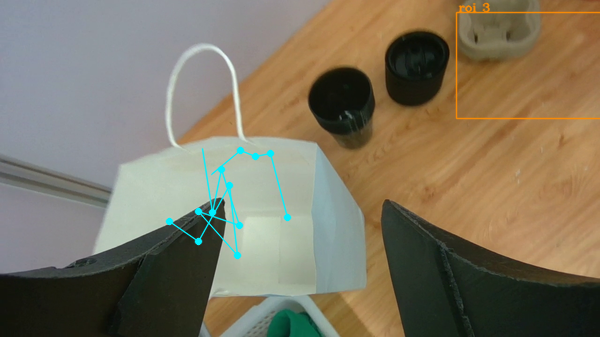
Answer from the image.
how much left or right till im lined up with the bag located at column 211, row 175 Left 10.6 centimetres
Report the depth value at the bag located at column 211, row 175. 34.7 centimetres
